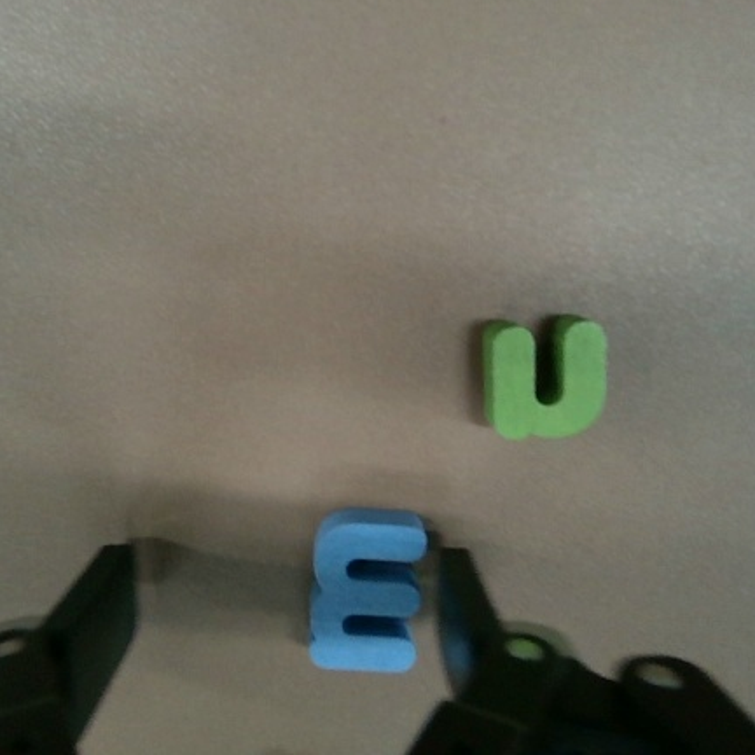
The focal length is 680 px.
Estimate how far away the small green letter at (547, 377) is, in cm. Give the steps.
Actual span ≈ 2.4 cm
Opposite edges: (484, 377), (605, 377)
Apparent span = 605 - 484 = 121 px
Distance = focal length * actual span / apparent span = 680 * 2.4 / 121 = 13.5 cm
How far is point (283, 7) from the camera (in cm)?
12.9
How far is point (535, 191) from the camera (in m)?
0.136
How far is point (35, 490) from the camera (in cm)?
15.0
